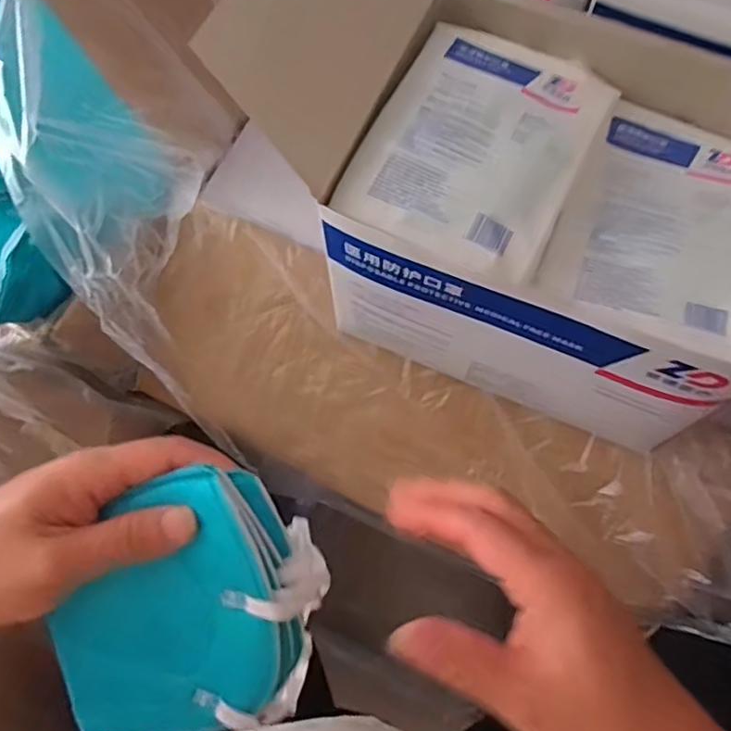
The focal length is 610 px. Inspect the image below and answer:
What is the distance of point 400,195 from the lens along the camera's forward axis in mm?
346

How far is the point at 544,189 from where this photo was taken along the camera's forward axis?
35.8 centimetres

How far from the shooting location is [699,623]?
504 mm

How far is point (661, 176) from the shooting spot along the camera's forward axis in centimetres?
39.1

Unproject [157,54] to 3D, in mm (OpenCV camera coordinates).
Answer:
(-157, -236, 457)

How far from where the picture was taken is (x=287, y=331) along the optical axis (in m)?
0.551

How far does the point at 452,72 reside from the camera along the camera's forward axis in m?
0.387

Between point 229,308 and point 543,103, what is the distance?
313 mm

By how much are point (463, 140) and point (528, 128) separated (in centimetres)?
4.2

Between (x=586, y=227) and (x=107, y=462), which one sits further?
(x=586, y=227)

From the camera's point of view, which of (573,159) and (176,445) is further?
(573,159)

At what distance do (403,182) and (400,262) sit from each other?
0.152 ft

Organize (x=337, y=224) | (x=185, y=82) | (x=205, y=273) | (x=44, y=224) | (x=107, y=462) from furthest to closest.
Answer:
1. (x=205, y=273)
2. (x=185, y=82)
3. (x=44, y=224)
4. (x=337, y=224)
5. (x=107, y=462)

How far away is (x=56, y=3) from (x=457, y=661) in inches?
17.24

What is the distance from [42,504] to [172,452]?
51 millimetres

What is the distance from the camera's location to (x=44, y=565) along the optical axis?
23.8 cm

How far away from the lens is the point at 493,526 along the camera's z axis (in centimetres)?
25.3

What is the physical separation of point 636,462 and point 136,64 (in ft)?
1.598

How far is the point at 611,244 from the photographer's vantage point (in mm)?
372

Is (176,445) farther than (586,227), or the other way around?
(586,227)

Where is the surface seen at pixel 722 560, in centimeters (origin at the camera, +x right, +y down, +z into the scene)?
(27.8, 15.2, 47.7)

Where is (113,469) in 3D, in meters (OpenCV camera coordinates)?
(-0.104, 0.043, 0.258)

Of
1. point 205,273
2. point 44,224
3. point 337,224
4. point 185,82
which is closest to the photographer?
point 337,224
